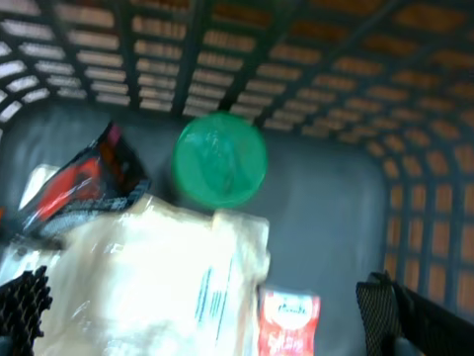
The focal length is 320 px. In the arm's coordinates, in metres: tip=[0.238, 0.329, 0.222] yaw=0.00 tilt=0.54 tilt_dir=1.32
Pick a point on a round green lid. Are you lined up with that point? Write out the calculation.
Round green lid: pixel (218, 161)
Where the gripper would land: (169, 231)
Error right in the picture ~ 0.029 m
Error up in the picture ~ 0.054 m
Picture right, in the arm's axes = (cos(yaw), sin(yaw)) = (cos(0.00), sin(0.00)) = (1.000, 0.000)
Picture up, in the arm's axes = (-sin(yaw), cos(yaw)) = (0.000, 1.000)
Move = error right * picture right + error up * picture up = 0.029 * (1.000, 0.000) + 0.054 * (0.000, 1.000) = (0.029, 0.054) m
New position = tip + move = (0.238, 0.329) + (0.029, 0.054) = (0.267, 0.383) m
Length of the move = sqrt(0.029**2 + 0.054**2) = 0.061 m
Lined up (within 0.02 m)? 0.061 >= 0.02, so no
